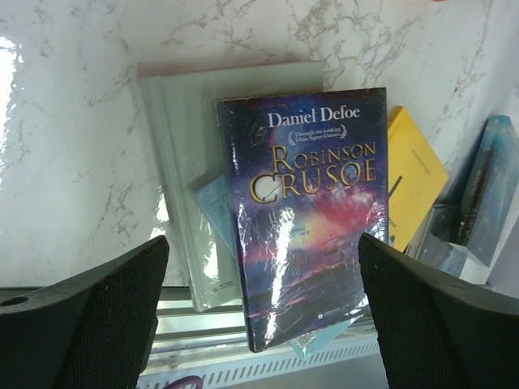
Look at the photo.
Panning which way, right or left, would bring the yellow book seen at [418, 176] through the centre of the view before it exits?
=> Right
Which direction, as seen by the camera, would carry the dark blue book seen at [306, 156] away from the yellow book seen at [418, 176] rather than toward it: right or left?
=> Left
